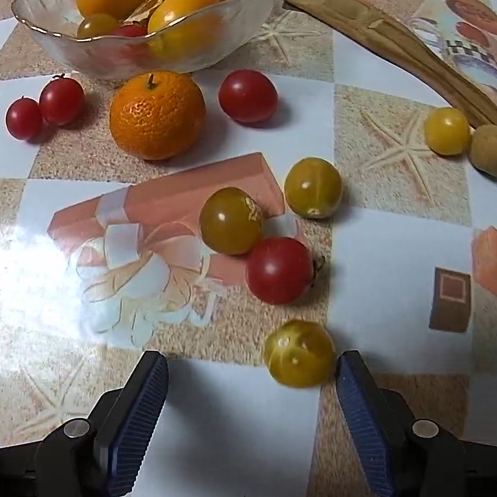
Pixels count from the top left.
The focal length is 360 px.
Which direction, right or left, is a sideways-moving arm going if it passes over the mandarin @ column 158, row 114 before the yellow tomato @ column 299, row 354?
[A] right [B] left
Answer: A
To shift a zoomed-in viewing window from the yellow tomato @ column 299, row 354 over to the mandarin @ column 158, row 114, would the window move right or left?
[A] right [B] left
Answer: B
